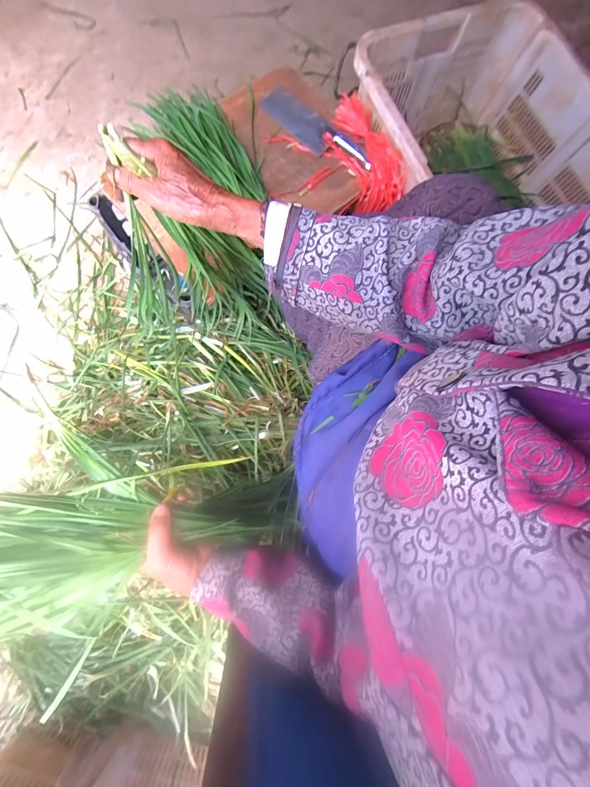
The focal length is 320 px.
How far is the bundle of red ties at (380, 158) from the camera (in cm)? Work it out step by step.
Edges: (343, 96), (387, 209)
Real span across the line of sight ≈ 26.4 cm
Span in the image = √((387 - 343)² + (209 - 96)²) = 121 px
Distance = focal length × real span / span in the image = 320 × 26.4 / 121 = 69.8 cm
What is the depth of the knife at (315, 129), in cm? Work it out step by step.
Edges: (267, 95), (369, 170)
Real span across the line of sight ≈ 27.2 cm
Span in the image = √((369 - 267)² + (170 - 95)²) = 127 px
Distance = focal length × real span / span in the image = 320 × 27.2 / 127 = 68.5 cm
